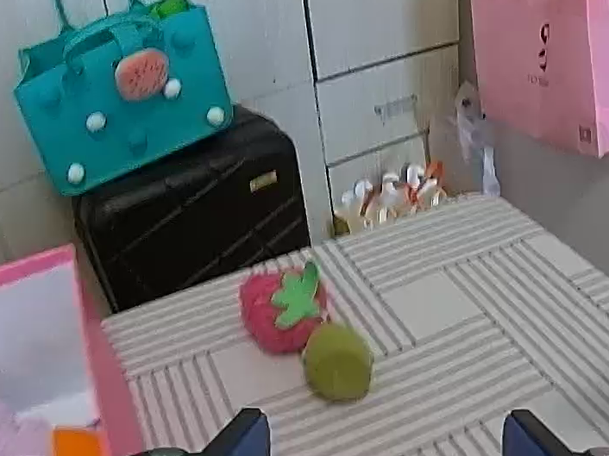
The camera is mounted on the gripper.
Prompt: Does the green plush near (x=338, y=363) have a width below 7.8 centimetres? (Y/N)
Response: Y

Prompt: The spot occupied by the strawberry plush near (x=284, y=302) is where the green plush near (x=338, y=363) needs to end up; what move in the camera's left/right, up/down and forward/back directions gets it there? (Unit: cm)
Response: Left by 3.7 centimetres, up by 3.3 centimetres, forward by 3.7 centimetres

